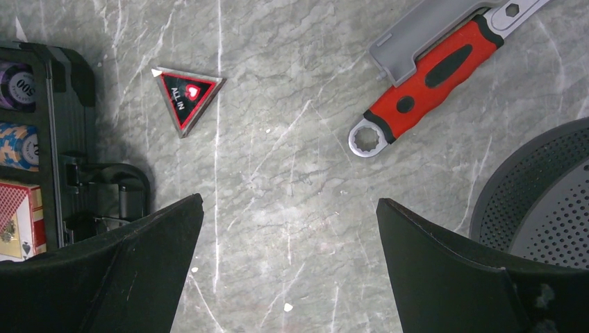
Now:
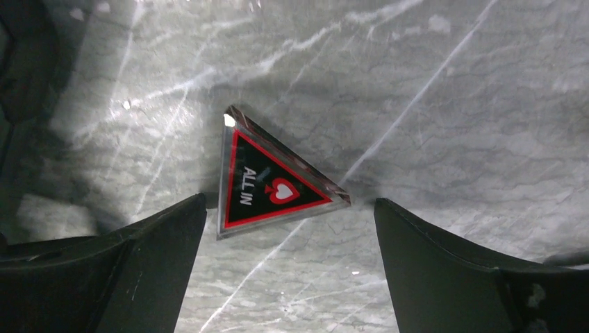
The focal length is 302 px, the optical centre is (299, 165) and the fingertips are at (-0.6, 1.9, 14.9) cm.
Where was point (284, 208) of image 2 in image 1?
[199, 100]
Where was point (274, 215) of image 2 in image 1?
[198, 108]
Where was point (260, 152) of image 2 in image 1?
[173, 77]
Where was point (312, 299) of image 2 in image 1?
[260, 167]
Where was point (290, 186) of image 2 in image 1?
[194, 86]
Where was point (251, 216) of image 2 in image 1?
[188, 114]
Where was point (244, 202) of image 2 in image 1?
[180, 108]
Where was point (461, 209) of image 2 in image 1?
[288, 52]
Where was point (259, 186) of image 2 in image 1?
[182, 94]
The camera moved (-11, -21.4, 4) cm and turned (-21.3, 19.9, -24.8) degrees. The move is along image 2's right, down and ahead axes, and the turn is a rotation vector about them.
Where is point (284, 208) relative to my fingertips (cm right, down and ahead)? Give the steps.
Same point in image 1: (199, 100)
Lens distortion: small
With the camera's turn undone = (199, 100) rotated by (21.3, -19.9, 24.8) degrees = (111, -149)
Parallax in y = -149 - 208 = -357 px
Pixels from centre = -149 - 165 = -314 px
Depth = (focal length × move down - pixels from centre × move ahead) / parallax = (302 × (-21.4) - (-314) × 4) / (-357) = (-6462.8 - (-1256)) / (-357) = -5206.8 / (-357) = 14.6 cm
Right of the camera = (x - centre x) × depth / focal length = (284 - 299) × 14.6 / 302 = -0.7 cm
Down from the camera = (y - centre y) × depth / focal length = (208 - 165) × 14.6 / 302 = 2.1 cm
From the fingertips = (right, down, depth) - fingertips = (-0.7, 2.1, 14.6) - (-0.6, 1.9, 14.9) = (-0.1, 0.2, -0.3) cm
Between the fingers? yes
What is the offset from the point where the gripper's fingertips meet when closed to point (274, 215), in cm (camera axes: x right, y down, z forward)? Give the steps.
Same point in image 1: (198, 108)
Lens distortion: small
With the camera's turn undone = (198, 108) rotated by (21.3, -19.9, 24.8) degrees = (106, -137)
Parallax in y = -137 - 215 = -352 px
Pixels from centre = -137 - 165 = -302 px
Depth = (focal length × move down - pixels from centre × move ahead) / parallax = (302 × (-21.4) - (-302) × 4) / (-352) = (-6462.8 - (-1208)) / (-352) = -5254.8 / (-352) = 14.9 cm
Right of the camera = (x - centre x) × depth / focal length = (274 - 299) × 14.9 / 302 = -1.2 cm
Down from the camera = (y - centre y) × depth / focal length = (215 - 165) × 14.9 / 302 = 2.5 cm
From the fingertips = (right, down, depth) - fingertips = (-1.2, 2.5, 14.9) - (-0.6, 1.9, 14.9) = (-0.6, 0.6, 0.0) cm
Between the fingers? yes
